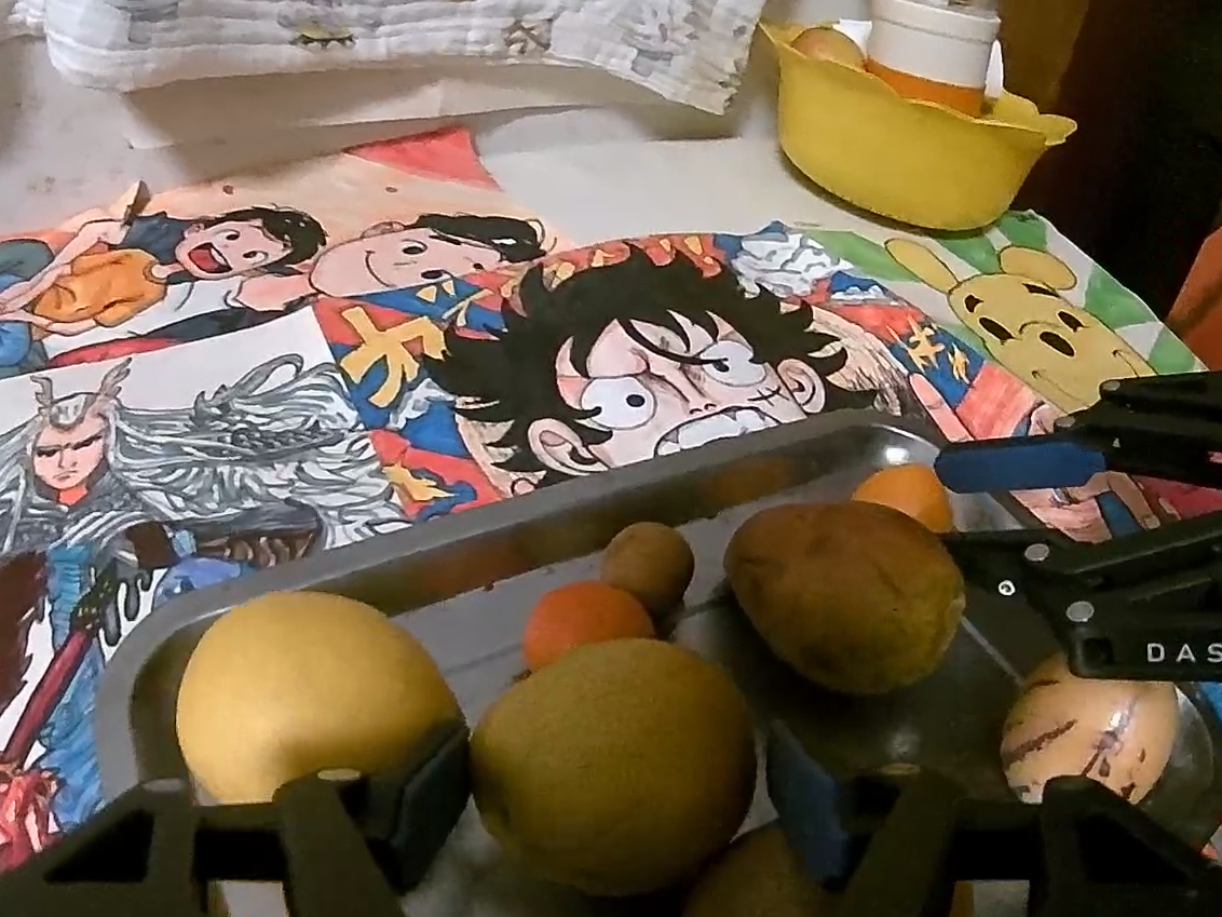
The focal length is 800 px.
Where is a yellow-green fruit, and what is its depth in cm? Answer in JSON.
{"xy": [613, 767], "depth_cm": 12.9}
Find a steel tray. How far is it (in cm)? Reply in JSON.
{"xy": [463, 581], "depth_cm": 23.0}
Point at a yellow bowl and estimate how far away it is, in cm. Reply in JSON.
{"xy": [913, 162], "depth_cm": 42.0}
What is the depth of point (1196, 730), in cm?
20.8
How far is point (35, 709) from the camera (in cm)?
17.3
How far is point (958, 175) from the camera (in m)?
0.422
